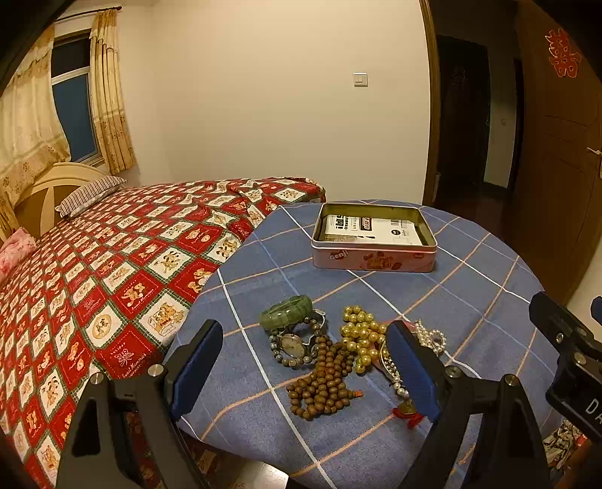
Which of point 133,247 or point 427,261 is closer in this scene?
point 427,261

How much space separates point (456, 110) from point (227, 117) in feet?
8.54

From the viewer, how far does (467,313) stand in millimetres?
253

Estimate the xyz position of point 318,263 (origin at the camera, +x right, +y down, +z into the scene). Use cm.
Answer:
(2.4, 0.7, 36.3)

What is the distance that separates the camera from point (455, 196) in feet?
7.34

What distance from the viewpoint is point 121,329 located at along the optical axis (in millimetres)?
272

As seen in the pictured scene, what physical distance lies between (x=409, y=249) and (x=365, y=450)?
0.895ft

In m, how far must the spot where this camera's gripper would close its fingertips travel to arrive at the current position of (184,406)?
0.08

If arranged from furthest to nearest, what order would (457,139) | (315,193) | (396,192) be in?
1. (457,139)
2. (396,192)
3. (315,193)

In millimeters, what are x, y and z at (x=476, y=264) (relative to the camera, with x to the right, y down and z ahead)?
(309, 10, 329)

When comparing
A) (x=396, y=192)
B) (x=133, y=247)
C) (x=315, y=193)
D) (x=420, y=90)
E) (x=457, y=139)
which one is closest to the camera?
(x=133, y=247)

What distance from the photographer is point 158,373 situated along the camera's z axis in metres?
0.06

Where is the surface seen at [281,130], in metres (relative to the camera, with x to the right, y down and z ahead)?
(-0.155, -0.921, 1.468)

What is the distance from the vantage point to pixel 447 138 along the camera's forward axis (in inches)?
86.69

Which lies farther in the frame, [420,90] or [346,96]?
[346,96]

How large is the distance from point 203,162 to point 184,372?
2178 millimetres

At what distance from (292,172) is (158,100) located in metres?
1.69

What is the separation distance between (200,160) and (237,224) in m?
1.76

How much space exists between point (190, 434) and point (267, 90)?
5.910 feet

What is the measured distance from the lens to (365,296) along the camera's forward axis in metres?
0.31

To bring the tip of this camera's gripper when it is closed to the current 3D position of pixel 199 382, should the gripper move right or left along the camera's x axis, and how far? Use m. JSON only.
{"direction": "left", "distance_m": 0.042}

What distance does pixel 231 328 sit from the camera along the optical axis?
10.55 inches

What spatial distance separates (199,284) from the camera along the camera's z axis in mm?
367

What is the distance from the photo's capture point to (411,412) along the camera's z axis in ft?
0.52

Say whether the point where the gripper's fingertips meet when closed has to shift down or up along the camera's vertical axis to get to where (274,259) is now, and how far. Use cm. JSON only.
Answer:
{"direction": "up", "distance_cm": 3.5}

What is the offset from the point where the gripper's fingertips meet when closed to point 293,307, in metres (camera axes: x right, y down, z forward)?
(-0.011, 0.019, 0.122)

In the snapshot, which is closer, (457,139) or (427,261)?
(427,261)
